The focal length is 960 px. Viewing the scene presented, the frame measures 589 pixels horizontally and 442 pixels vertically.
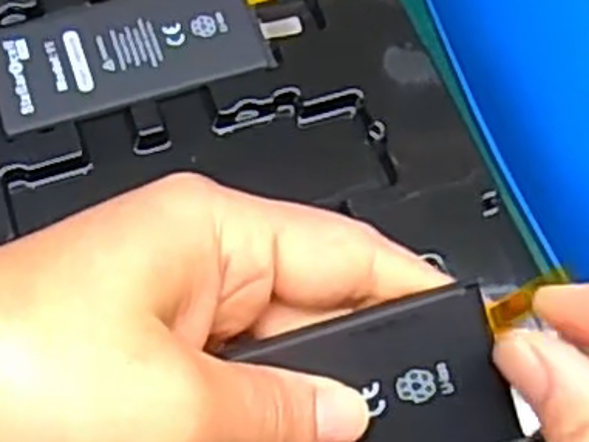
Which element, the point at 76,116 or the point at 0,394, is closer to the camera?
the point at 0,394

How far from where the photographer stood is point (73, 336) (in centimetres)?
18.0

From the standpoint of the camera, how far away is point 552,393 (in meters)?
0.21

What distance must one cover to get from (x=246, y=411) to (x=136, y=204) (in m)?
0.05

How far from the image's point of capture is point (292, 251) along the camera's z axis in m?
0.21

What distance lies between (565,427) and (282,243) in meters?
0.07

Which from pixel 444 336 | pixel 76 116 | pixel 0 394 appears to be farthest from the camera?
pixel 76 116

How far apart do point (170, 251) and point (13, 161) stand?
5.25 inches

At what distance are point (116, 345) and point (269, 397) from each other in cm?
4.1

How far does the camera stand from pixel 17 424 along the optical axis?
17.7cm

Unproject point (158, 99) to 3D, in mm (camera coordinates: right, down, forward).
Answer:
(-46, -41, 325)

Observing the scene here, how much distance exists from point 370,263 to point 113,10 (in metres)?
0.17

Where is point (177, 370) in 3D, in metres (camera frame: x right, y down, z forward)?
(-0.023, 0.028, 0.187)

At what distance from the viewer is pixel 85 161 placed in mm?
319

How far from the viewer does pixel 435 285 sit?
0.23 metres

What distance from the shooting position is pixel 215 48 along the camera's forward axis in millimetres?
338

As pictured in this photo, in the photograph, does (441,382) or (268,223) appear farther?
(441,382)

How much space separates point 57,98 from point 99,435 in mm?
170

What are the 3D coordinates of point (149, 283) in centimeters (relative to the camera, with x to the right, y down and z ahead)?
(-2.9, 1.2, 19.0)

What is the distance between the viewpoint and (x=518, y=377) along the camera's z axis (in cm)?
21.8

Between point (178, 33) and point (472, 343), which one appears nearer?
point (472, 343)

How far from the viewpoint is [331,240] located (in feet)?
0.71

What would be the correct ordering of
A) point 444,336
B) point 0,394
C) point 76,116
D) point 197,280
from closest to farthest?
point 0,394
point 197,280
point 444,336
point 76,116
